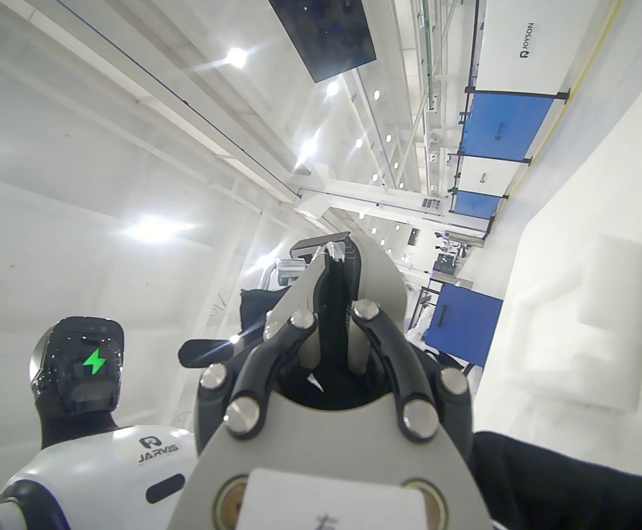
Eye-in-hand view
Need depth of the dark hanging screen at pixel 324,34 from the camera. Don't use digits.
two hundred seventy-three centimetres
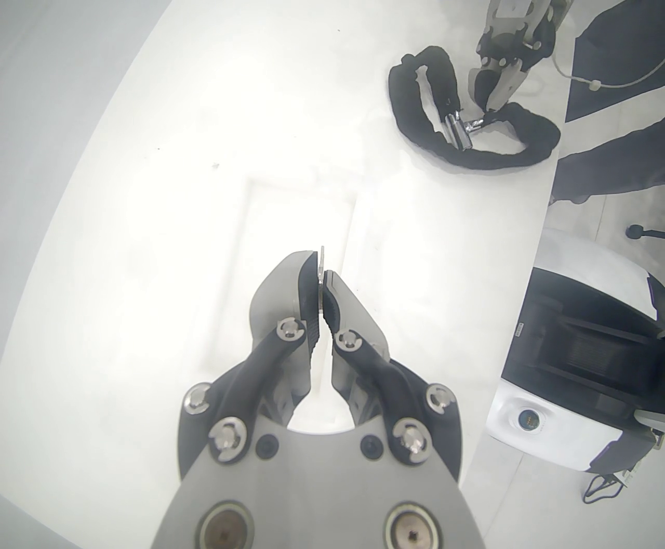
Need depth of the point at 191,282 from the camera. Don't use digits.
twenty-nine centimetres
